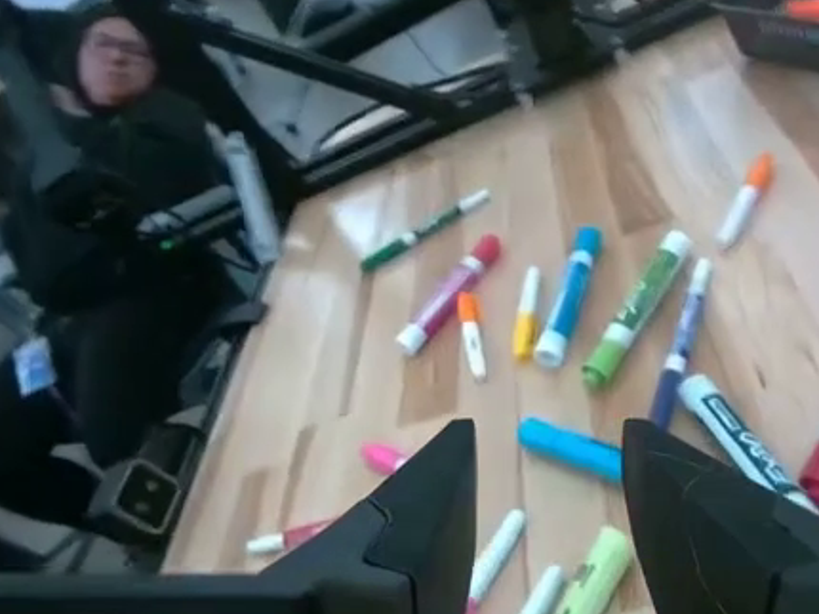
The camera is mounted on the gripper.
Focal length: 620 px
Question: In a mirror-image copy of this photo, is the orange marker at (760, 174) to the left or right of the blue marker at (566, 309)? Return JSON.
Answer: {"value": "left"}

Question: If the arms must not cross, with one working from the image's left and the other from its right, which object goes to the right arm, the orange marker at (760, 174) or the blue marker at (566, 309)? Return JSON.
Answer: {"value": "the orange marker"}

